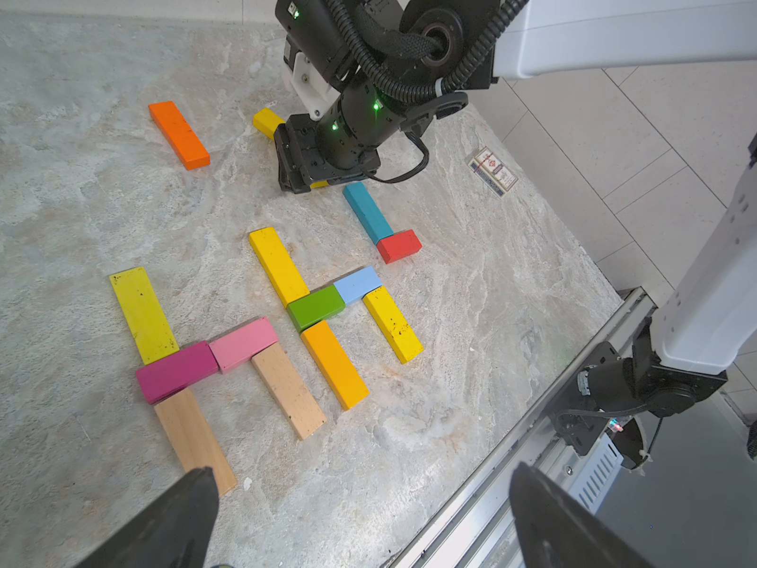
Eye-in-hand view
- Tell me the actual length of the yellow bar at [155, 341]. Reply in plain English.
- Roughly 3 in.
- camera to the short yellow block at [395, 328] distance pls
Reply in plain English.
- That's 15 in.
